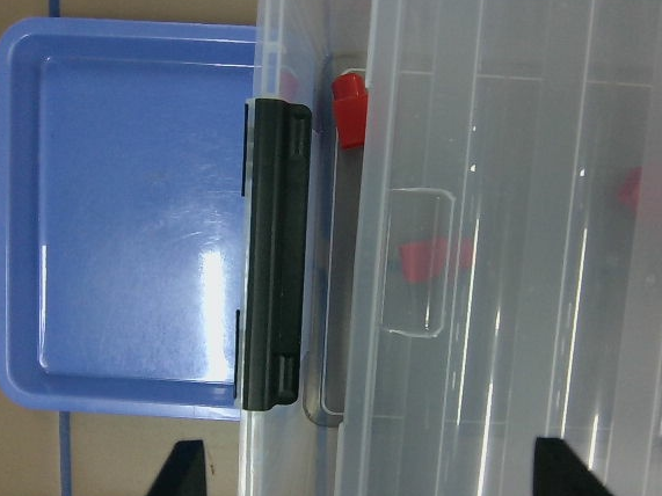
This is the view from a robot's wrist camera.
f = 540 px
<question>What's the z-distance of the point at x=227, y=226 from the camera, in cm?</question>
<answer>47.7cm.</answer>
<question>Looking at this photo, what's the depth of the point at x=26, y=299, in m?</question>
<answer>0.475m.</answer>
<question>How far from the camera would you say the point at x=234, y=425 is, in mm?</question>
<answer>490mm.</answer>
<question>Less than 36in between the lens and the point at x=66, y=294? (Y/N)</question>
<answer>Y.</answer>
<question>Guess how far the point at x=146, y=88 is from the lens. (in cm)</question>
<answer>46.9cm.</answer>
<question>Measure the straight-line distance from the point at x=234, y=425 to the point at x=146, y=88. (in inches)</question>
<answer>12.3in.</answer>
